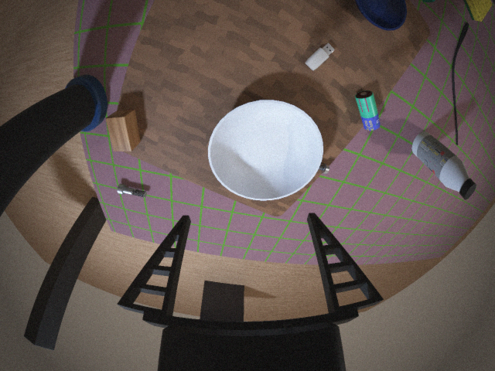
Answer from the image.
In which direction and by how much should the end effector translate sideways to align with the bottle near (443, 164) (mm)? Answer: right 293 millimeters
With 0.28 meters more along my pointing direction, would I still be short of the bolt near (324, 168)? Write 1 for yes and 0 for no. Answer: 0
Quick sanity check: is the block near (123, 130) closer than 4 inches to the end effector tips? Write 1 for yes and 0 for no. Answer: 0
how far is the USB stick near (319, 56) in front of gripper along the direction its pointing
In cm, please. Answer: 13.8 centimeters
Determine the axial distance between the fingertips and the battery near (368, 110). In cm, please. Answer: 12.0 centimeters
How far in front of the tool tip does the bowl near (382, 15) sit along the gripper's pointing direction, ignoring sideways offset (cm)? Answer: 14.1 centimeters
